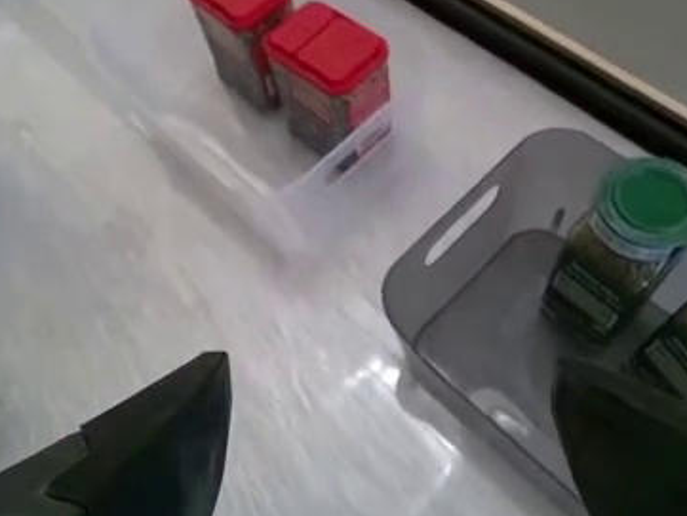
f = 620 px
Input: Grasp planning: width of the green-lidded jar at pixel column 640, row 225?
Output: 4.2 cm
